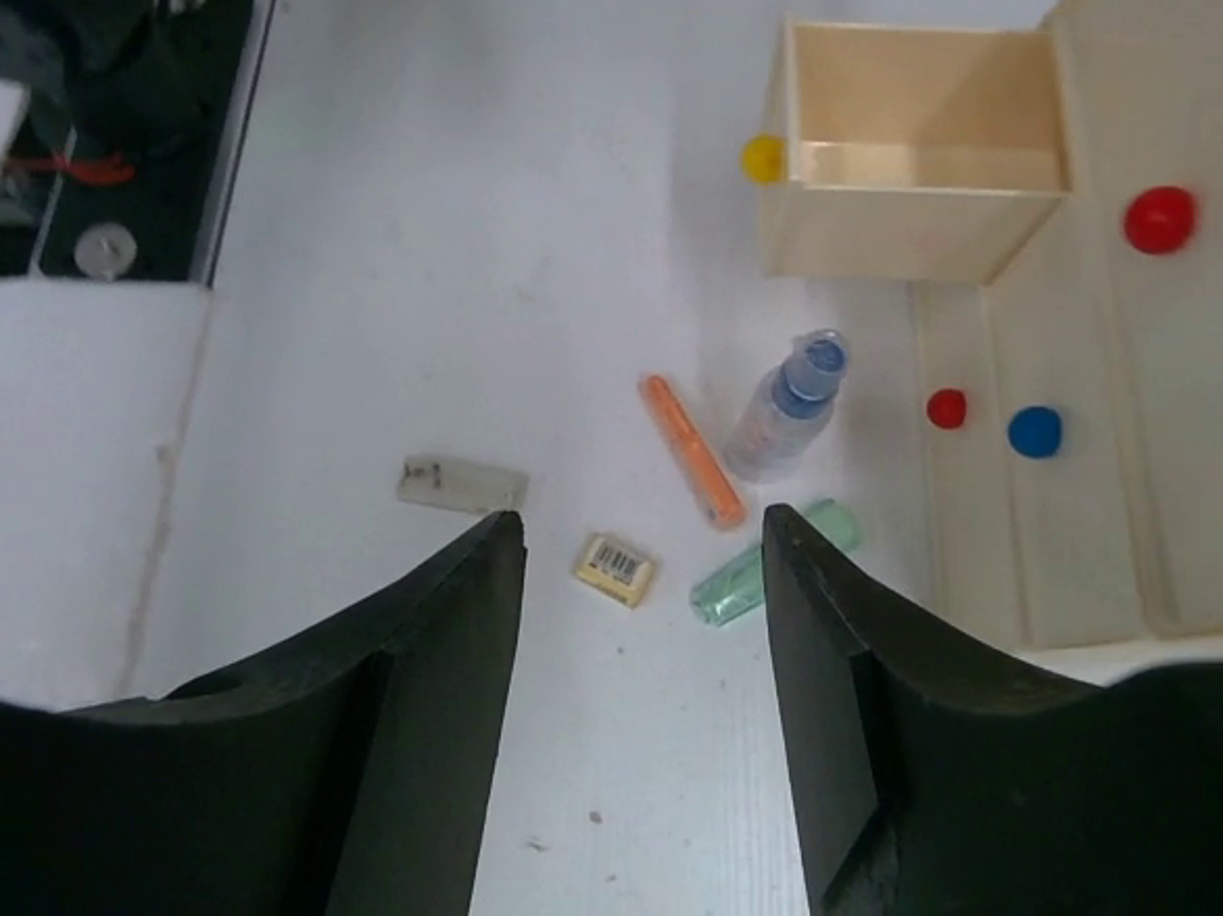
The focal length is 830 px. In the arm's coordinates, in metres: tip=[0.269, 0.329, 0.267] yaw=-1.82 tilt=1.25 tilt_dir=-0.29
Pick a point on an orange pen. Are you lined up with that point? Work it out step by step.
Orange pen: at (706, 478)
Where the gripper would land, going straight down: (607, 656)
Error right in the picture ≈ 0.044 m
Error up in the picture ≈ 0.078 m
Picture right, in the arm's axes = (cos(yaw), sin(yaw)) = (cos(-1.82), sin(-1.82)) = (-0.247, -0.969)
Picture up, in the arm's axes = (-sin(yaw), cos(yaw)) = (0.969, -0.247)
Move = error right × picture right + error up × picture up = 0.044 × (-0.247, -0.969) + 0.078 × (0.969, -0.247) = (0.065, -0.062) m
New position = tip + move = (0.269, 0.329) + (0.065, -0.062) = (0.334, 0.267) m
Length of the move = √(0.065² + (-0.062)²) = 0.090 m
Lined up (within 0.02 m)? 0.090 ≥ 0.02, so no
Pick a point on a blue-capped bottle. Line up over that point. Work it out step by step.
Blue-capped bottle: at (789, 410)
Where the gripper would land, going straight down: (607, 656)
Error right in the picture ≈ 0.066 m
Error up in the picture ≈ 0.082 m
Picture right, in the arm's axes = (cos(yaw), sin(yaw)) = (cos(-1.82), sin(-1.82)) = (-0.247, -0.969)
Picture up, in the arm's axes = (-sin(yaw), cos(yaw)) = (0.969, -0.247)
Move = error right × picture right + error up × picture up = 0.066 × (-0.247, -0.969) + 0.082 × (0.969, -0.247) = (0.063, -0.084) m
New position = tip + move = (0.269, 0.329) + (0.063, -0.084) = (0.332, 0.245) m
Length of the move = √(0.063² + (-0.084)²) = 0.105 m
Lined up already (within 0.02 m)? 0.105 ≥ 0.02, so no
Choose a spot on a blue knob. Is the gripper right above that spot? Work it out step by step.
Blue knob: at (1036, 426)
Where the gripper would land, going straight down: (607, 656)
Error right in the picture ≈ 0.146 m
Error up in the picture ≈ 0.065 m
Picture right, in the arm's axes = (cos(yaw), sin(yaw)) = (cos(-1.82), sin(-1.82)) = (-0.247, -0.969)
Picture up, in the arm's axes = (-sin(yaw), cos(yaw)) = (0.969, -0.247)
Move = error right × picture right + error up × picture up = 0.146 × (-0.247, -0.969) + 0.065 × (0.969, -0.247) = (0.027, -0.158) m
New position = tip + move = (0.269, 0.329) + (0.027, -0.158) = (0.296, 0.171) m
Length of the move = √(0.027² + (-0.158)²) = 0.160 m
Lined up (within 0.02 m)? 0.160 ≥ 0.02, so no
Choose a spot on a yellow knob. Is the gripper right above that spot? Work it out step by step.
Yellow knob: at (762, 155)
Where the gripper would land, going straight down: (607, 656)
Error right in the picture ≈ 0.054 m
Error up in the picture ≈ 0.176 m
Picture right, in the arm's axes = (cos(yaw), sin(yaw)) = (cos(-1.82), sin(-1.82)) = (-0.247, -0.969)
Picture up, in the arm's axes = (-sin(yaw), cos(yaw)) = (0.969, -0.247)
Move = error right × picture right + error up × picture up = 0.054 × (-0.247, -0.969) + 0.176 × (0.969, -0.247) = (0.157, -0.096) m
New position = tip + move = (0.269, 0.329) + (0.157, -0.096) = (0.426, 0.233) m
Length of the move = √(0.157² + (-0.096)²) = 0.184 m
Lined up (within 0.02 m)? 0.184 ≥ 0.02, so no
